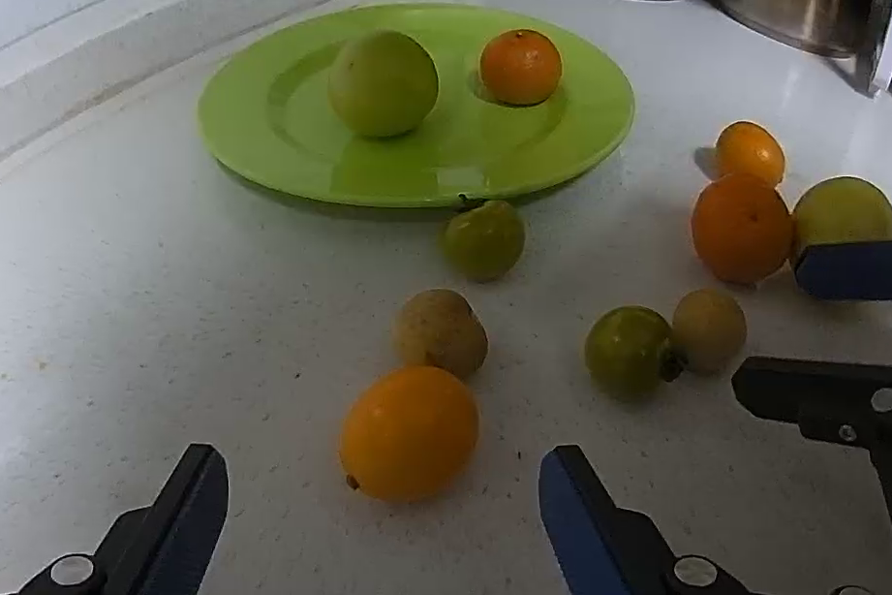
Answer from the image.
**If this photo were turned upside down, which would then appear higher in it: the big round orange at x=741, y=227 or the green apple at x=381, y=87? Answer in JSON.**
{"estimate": "the big round orange"}

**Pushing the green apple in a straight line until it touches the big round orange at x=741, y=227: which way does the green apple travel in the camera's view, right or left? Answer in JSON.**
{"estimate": "right"}

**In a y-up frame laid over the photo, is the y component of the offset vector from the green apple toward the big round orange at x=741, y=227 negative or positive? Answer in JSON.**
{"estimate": "negative"}

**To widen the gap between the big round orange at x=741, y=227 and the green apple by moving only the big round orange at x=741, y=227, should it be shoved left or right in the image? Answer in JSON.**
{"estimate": "right"}

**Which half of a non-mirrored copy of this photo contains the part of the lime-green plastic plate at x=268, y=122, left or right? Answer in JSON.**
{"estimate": "left"}

